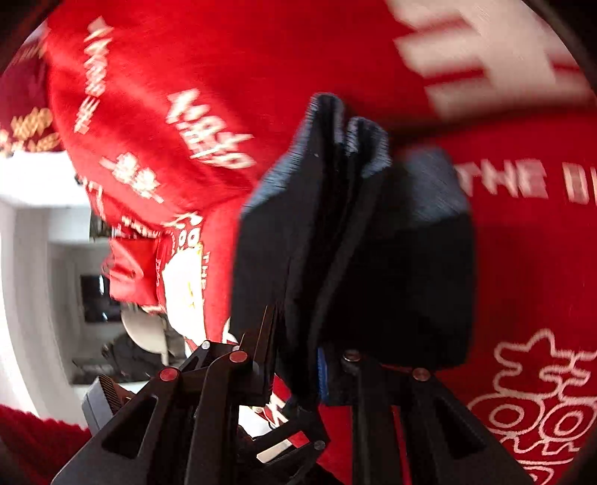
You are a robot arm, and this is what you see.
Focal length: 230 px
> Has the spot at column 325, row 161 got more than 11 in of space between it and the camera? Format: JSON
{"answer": false}
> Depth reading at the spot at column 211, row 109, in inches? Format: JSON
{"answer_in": 9}
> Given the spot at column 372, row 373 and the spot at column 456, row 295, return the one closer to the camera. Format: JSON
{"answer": "spot at column 372, row 373"}
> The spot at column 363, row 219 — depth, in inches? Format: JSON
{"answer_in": 4}
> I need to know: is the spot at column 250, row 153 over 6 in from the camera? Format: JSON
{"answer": true}
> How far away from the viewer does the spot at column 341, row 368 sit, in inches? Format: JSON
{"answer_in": 3}
